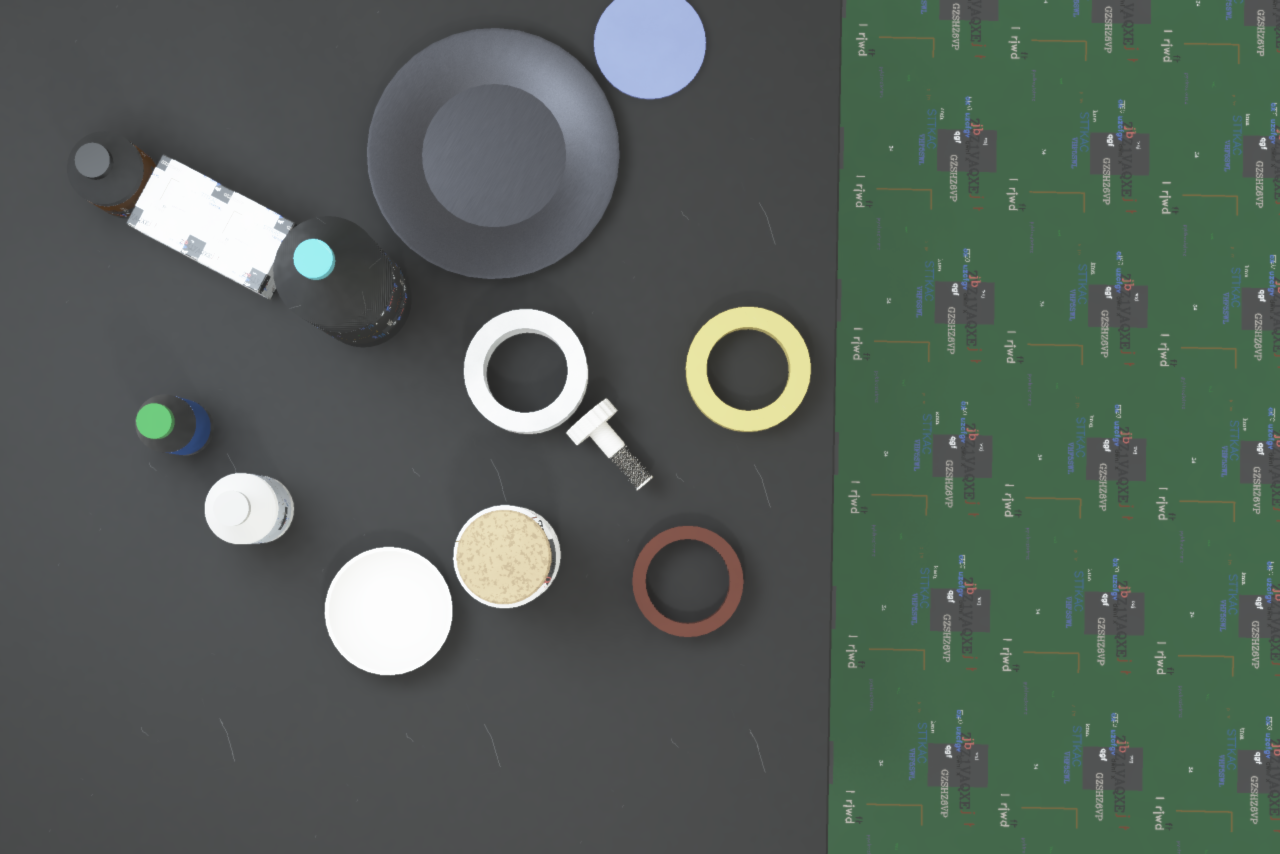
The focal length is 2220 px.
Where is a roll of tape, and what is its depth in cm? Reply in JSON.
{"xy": [768, 327], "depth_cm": 200.0}
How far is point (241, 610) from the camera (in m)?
2.01
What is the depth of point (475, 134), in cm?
202.8
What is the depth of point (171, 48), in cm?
203.6
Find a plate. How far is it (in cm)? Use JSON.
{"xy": [493, 153], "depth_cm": 202.7}
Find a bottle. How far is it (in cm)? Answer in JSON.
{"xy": [342, 282], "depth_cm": 175.2}
